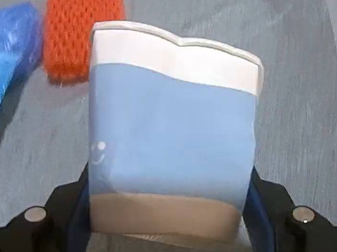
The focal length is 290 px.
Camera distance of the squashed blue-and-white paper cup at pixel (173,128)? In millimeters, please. About 93 millimeters
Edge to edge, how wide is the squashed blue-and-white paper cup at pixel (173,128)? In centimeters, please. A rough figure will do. About 6 centimeters
